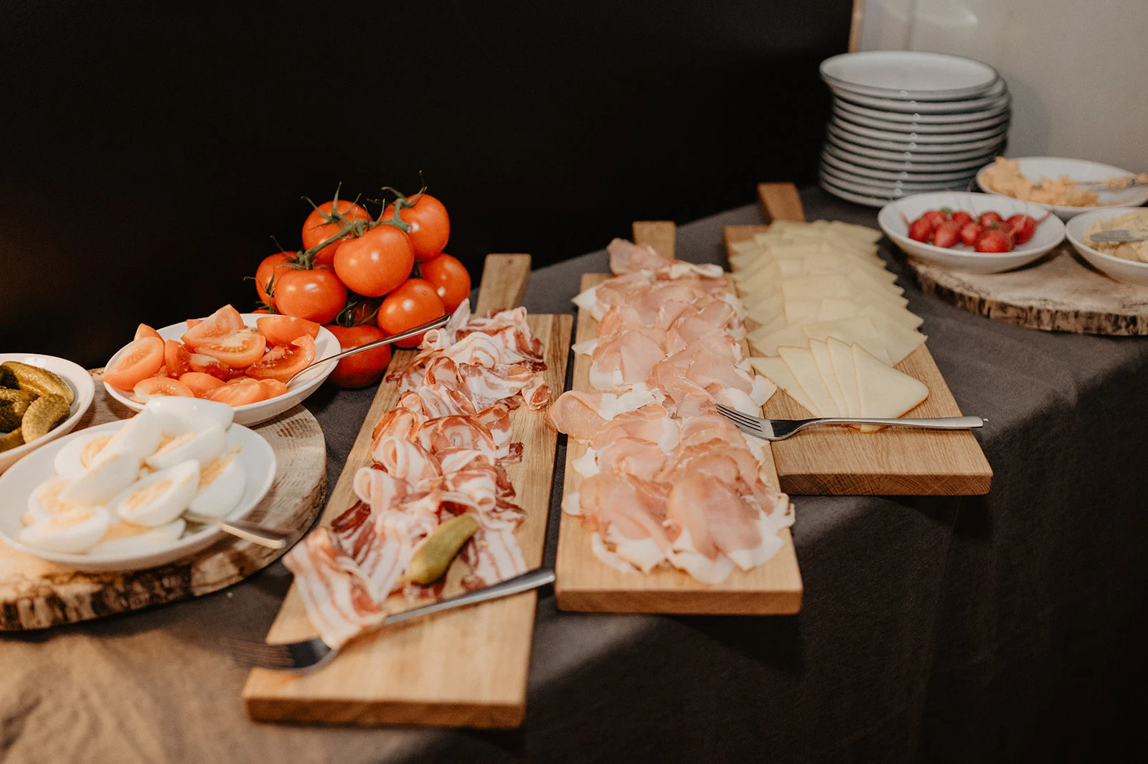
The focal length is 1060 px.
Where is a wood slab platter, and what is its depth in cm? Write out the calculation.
Pixel: (447, 641)
Edges: (378, 721), (529, 258)
Apparent size = √((529 - 378)² + (721 - 258)²) = 487 px
Actual size ≈ 27.6 cm
Distance from the camera = focal length × actual size / apparent size = 1060 × 27.6 / 487 = 60.1 cm
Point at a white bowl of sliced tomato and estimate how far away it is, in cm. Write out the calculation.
Pixel: (223, 363)
Edges: (101, 373), (338, 352)
Apparent size = √((338 - 101)² + (373 - 352)²) = 238 px
Actual size ≈ 17.9 cm
Distance from the camera = focal length × actual size / apparent size = 1060 × 17.9 / 238 = 79.7 cm
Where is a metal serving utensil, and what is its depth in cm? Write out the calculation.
Pixel: (326, 653)
Edges: (239, 664), (554, 574)
Apparent size = √((554 - 239)² + (664 - 574)²) = 328 px
Actual size ≈ 18.7 cm
Distance from the camera = focal length × actual size / apparent size = 1060 × 18.7 / 328 = 60.4 cm
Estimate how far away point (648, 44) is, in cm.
113.0
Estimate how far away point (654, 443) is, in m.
0.73
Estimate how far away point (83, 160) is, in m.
0.84
